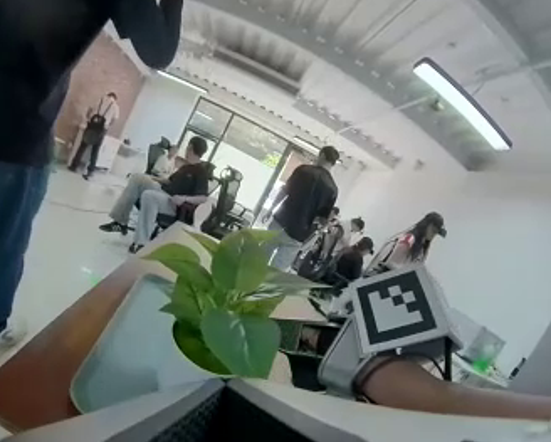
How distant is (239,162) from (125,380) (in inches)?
203.94

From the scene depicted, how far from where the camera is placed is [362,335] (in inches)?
7.84

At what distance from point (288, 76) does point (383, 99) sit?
69.25 inches

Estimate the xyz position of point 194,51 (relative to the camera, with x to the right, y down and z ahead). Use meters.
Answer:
(-1.218, -2.825, 3.673)

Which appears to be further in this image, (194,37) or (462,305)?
(194,37)

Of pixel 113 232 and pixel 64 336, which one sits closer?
pixel 64 336

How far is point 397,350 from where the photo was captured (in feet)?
0.595

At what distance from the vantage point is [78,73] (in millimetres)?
3010

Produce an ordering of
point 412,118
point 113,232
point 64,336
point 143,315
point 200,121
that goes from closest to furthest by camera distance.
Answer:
point 64,336 → point 143,315 → point 113,232 → point 412,118 → point 200,121

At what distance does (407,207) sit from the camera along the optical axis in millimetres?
4293

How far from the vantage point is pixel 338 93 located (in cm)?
387.8

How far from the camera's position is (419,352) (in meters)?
0.185

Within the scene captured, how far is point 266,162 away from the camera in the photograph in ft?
17.269

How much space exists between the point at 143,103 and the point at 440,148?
5362 mm

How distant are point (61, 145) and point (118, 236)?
2.584m

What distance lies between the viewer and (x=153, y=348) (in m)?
0.304

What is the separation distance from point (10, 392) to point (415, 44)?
10.568 feet

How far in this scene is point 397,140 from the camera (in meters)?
4.382

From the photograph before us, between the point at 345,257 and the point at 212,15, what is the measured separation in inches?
145.91

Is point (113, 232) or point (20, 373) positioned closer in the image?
point (20, 373)

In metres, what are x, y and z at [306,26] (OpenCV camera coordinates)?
(0.430, -2.253, 2.645)

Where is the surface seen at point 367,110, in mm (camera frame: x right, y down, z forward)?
(1479, -1763, 3938)

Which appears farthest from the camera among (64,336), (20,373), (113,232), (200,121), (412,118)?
(200,121)
